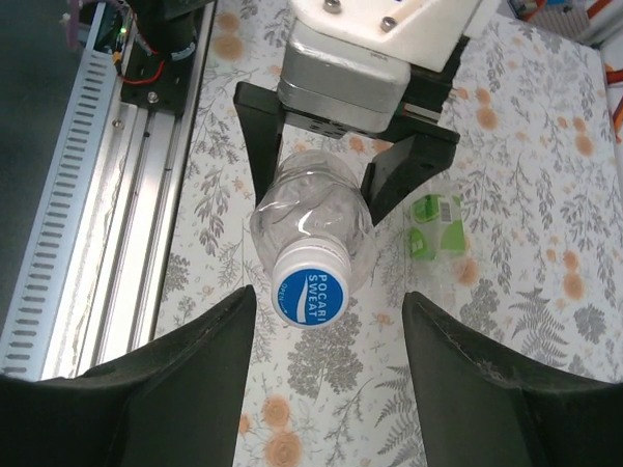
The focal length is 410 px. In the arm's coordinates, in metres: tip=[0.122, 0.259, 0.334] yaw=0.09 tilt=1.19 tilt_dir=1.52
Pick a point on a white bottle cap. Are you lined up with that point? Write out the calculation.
White bottle cap: at (312, 269)
Spot straight below the gripper: (327, 300)
Gap right in the image ≈ -0.007 m
Gap up in the image ≈ 0.010 m
Image right, in the arm's axes = (cos(yaw), sin(yaw)) = (cos(0.09), sin(0.09)) = (0.996, 0.090)
Image up, in the arm's axes = (-sin(yaw), cos(yaw)) = (-0.090, 0.996)
Move = gap right * image right + gap up * image up = -0.007 * (0.996, 0.090) + 0.010 * (-0.090, 0.996) = (-0.008, 0.009) m
Goal = tip + move = (0.122, 0.259) + (-0.008, 0.009) = (0.114, 0.268) m
Length of the move = sqrt((-0.008)^2 + 0.009^2) = 0.012 m
Lined up (within 0.02 m)? 0.012 < 0.02, so yes
